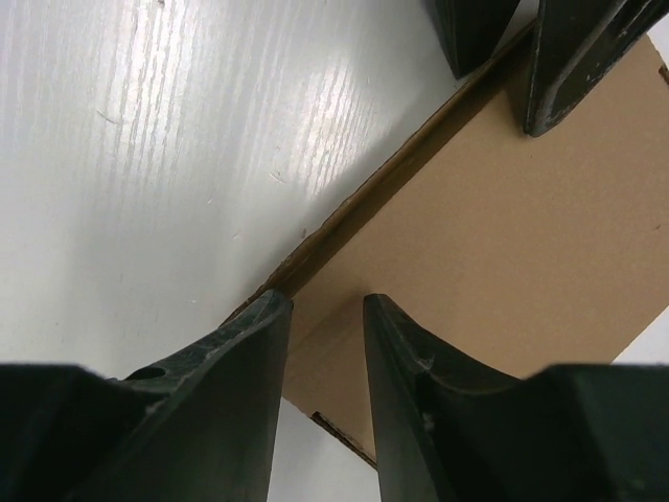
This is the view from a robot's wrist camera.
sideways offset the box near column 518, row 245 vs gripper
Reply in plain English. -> Approximately 77 millimetres right.
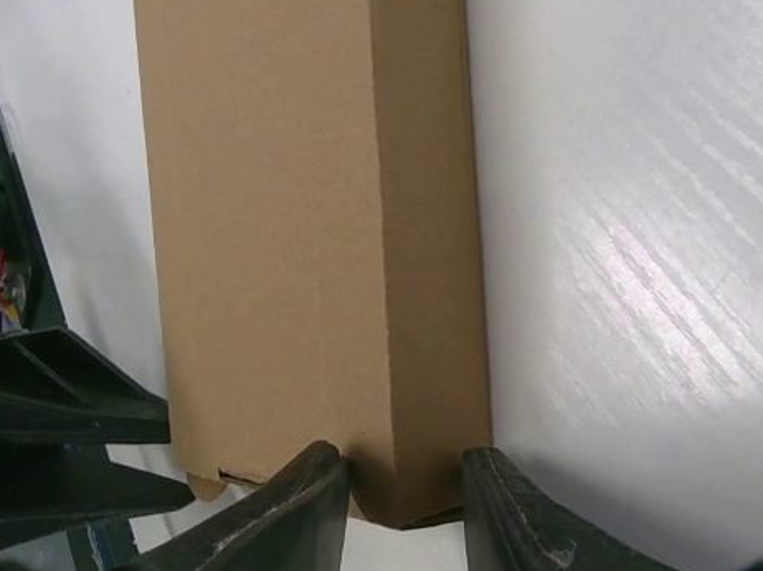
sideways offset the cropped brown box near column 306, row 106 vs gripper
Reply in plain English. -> Approximately 24 millimetres left.
